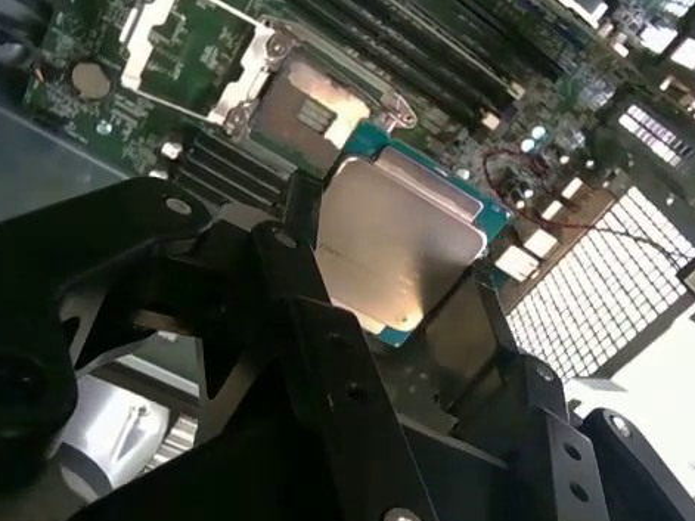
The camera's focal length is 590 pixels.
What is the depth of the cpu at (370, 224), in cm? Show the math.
Actual size ≈ 4.1 cm
Endpoints: (322, 194), (455, 279)
Size in pixels = sqrt((455 - 322)^2 + (279 - 194)^2) = 158 px
Distance from the camera = focal length * actual size / size in pixels = 590 * 4.1 / 158 = 15.3 cm
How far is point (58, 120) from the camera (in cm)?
33.9
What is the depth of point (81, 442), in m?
0.396
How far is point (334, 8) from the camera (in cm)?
30.6
